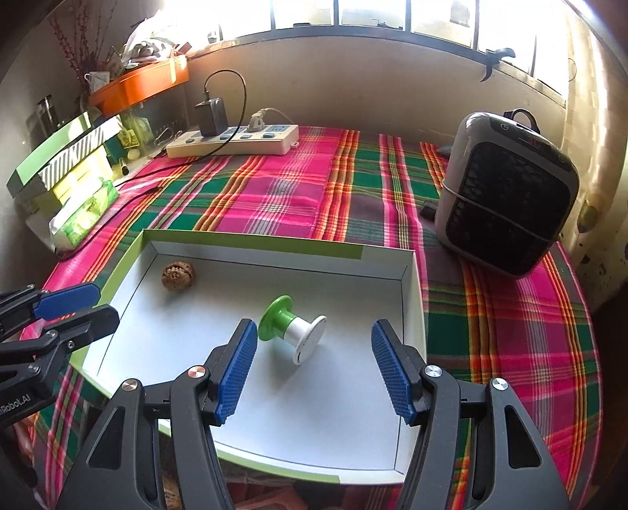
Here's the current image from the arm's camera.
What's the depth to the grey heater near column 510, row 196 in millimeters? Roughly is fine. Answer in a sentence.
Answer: By my estimate, the grey heater near column 510, row 196 is 129 mm from the camera.
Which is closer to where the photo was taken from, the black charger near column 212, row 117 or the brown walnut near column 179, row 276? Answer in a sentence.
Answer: Of the black charger near column 212, row 117 and the brown walnut near column 179, row 276, the one in front from the camera's view is the brown walnut.
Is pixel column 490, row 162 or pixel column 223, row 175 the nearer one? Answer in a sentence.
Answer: Between pixel column 490, row 162 and pixel column 223, row 175, the one closer to the camera is pixel column 490, row 162.
